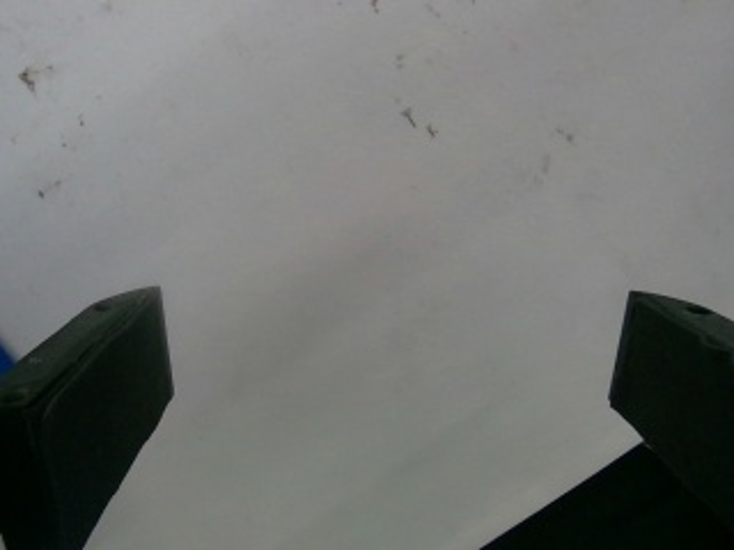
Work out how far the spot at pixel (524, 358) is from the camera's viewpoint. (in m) roughly 0.202 m
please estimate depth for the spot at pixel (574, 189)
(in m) roughly 0.195 m
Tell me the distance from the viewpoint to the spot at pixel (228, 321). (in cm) roughly 19.4 cm
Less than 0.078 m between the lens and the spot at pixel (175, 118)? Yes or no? no
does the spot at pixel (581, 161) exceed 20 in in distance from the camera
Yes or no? no
